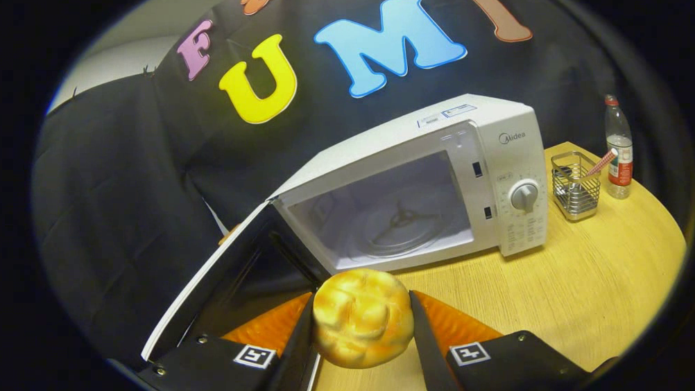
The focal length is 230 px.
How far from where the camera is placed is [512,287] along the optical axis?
22.1 cm

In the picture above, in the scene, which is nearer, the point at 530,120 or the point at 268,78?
the point at 530,120

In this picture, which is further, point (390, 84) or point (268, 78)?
point (268, 78)

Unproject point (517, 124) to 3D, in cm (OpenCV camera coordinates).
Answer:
(17.4, -8.9, 17.6)

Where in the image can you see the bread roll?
(363, 317)

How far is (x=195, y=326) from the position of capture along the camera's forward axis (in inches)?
5.47

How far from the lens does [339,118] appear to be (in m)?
0.64

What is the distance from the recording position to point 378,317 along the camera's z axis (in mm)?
102

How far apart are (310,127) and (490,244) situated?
0.60 m

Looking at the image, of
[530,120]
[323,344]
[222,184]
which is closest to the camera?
[323,344]

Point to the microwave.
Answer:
(413, 184)

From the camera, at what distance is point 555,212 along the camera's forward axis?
10.83 inches

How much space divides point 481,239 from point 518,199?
88 mm

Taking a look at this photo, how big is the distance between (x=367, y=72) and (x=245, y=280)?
616 millimetres

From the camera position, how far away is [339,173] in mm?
282

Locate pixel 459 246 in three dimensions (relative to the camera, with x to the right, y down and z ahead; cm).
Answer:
(16.0, 8.3, 29.0)

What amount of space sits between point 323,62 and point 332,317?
0.69m

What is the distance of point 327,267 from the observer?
1.303 feet

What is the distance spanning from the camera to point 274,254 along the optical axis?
0.31 m
